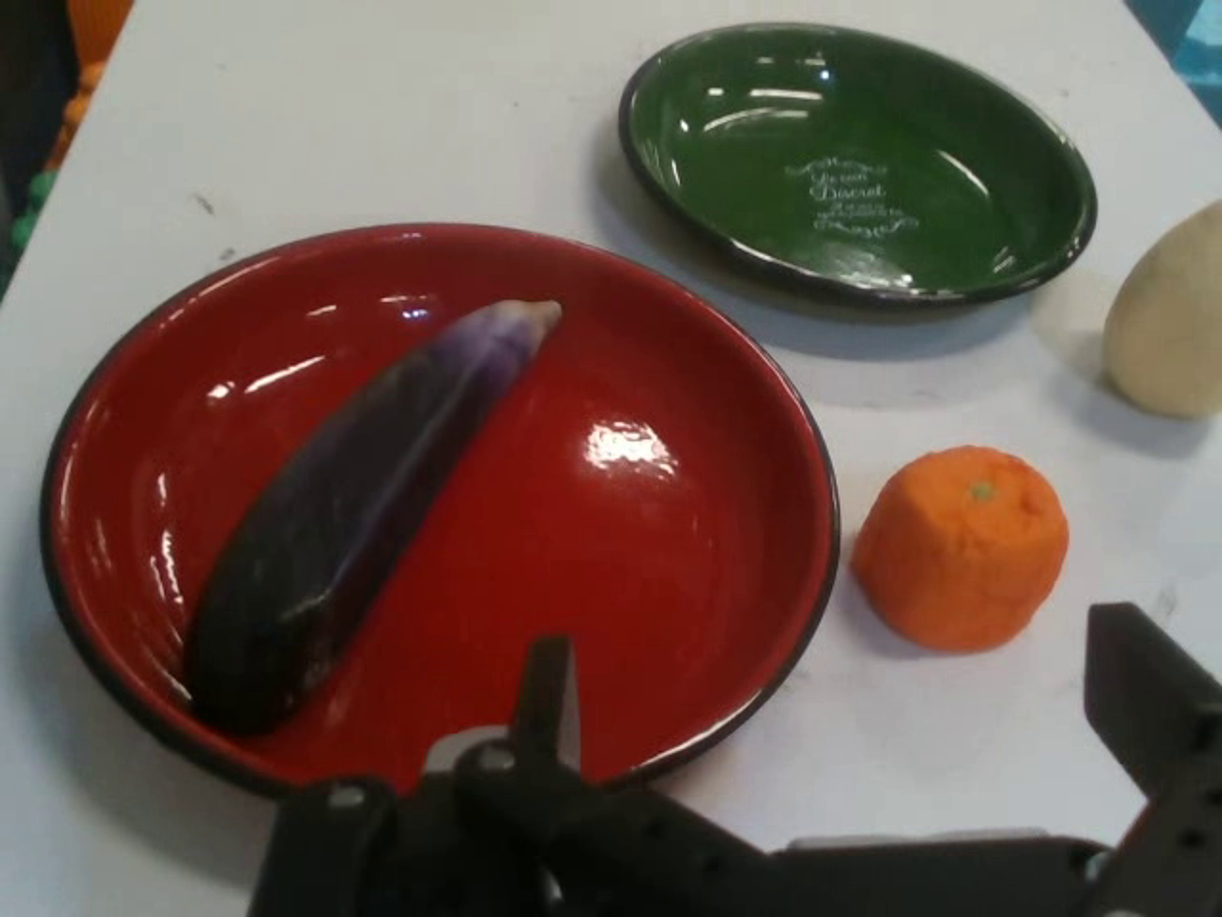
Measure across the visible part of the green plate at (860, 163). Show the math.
Real span ≈ 21.9 cm
Edge pixels: (624, 97), (1091, 234)
Span in the image = √((1091 − 624)² + (234 − 97)²) = 487 px
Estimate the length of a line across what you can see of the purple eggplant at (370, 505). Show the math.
Real span ≈ 4.5 cm
Edge pixels: (293, 456), (415, 534)
Span in the image = √((415 − 293)² + (534 − 456)²) = 145 px
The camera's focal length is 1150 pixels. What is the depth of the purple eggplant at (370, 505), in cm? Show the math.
Depth = focal length × real span / span in the image = 1150 × 4.5 / 145 = 35.7 cm
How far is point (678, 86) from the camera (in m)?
0.574
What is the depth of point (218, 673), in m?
0.316
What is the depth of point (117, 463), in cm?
37.1
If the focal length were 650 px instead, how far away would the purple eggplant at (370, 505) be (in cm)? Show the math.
Depth = focal length × real span / span in the image = 650 × 4.5 / 145 = 20.2 cm
